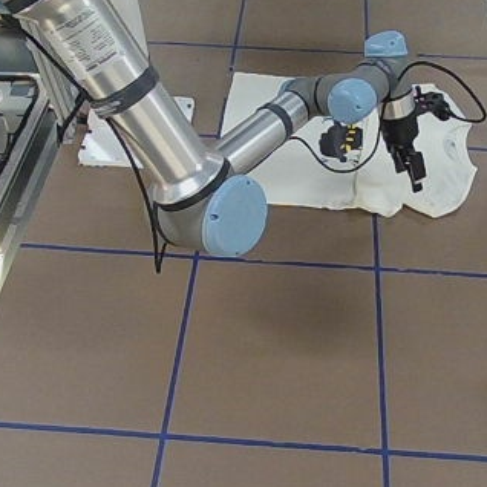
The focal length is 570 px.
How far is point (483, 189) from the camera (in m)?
1.37
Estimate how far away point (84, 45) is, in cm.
63.0
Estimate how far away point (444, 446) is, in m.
1.01
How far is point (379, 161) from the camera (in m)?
1.41
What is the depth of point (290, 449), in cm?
100.6
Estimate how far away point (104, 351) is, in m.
1.12
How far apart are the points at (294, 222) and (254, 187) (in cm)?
52.4
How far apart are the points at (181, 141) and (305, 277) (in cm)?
55.7
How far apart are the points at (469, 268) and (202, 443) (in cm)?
67.8
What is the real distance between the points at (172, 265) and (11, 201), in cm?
150.3
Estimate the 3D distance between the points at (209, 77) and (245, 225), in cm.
98.0
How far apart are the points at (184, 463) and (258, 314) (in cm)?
32.7
